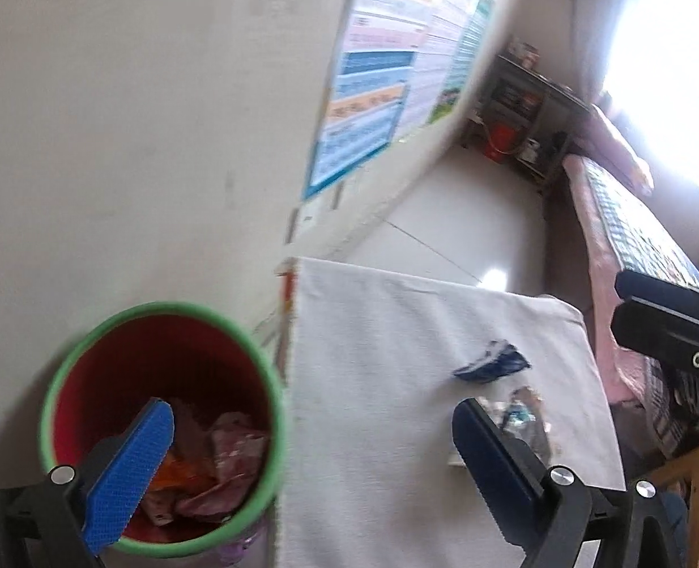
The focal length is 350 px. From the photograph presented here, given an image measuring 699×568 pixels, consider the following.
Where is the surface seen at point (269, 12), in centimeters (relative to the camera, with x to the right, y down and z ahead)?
(-7.3, -28.3, 27.3)

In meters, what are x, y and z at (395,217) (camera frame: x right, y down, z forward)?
(0.182, -0.261, 1.355)

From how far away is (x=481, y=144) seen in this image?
7.084 feet

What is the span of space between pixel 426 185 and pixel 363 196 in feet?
2.556

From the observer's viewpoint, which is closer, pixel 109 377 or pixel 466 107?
pixel 109 377

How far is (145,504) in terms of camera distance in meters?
0.279

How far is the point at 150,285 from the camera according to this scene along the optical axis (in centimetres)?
36.3

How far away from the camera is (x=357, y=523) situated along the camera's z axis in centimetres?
26.1

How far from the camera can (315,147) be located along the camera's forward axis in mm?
547

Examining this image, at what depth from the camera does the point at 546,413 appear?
1.310 ft

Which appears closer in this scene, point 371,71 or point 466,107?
point 371,71

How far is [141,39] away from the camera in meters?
0.181

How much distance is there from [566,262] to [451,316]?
105.5 centimetres

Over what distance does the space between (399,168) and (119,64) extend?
1.027 meters

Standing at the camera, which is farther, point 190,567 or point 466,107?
point 466,107

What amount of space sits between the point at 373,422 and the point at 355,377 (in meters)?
0.053

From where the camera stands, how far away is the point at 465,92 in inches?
57.41
